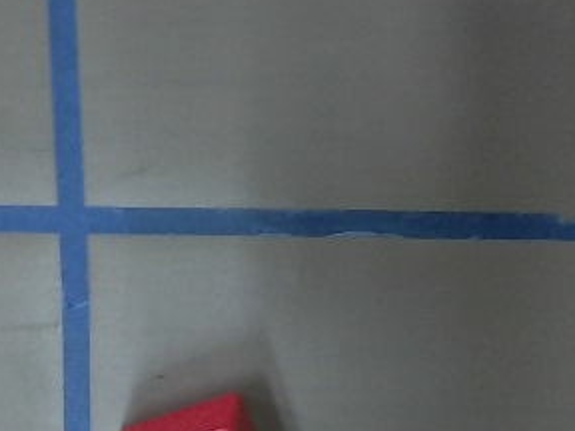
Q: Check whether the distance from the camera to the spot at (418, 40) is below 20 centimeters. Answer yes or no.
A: No.
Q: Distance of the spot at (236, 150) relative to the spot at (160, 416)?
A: 10 centimeters.
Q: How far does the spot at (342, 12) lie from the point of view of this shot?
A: 33 centimeters.
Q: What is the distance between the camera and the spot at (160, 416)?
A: 34 centimeters.
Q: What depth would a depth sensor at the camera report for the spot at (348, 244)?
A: 34 centimeters.
